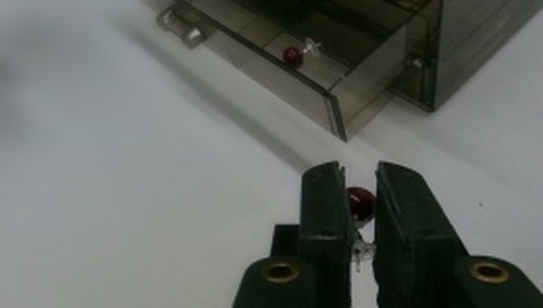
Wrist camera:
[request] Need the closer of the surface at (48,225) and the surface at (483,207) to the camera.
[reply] The surface at (483,207).
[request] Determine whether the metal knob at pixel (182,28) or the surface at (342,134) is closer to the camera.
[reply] The surface at (342,134).
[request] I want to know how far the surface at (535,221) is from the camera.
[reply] ~18.9 centimetres.
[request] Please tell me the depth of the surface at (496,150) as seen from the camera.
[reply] ~21.6 centimetres.
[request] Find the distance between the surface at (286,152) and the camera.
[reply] ~24.6 centimetres.
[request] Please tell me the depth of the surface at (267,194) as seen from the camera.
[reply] ~23.2 centimetres.
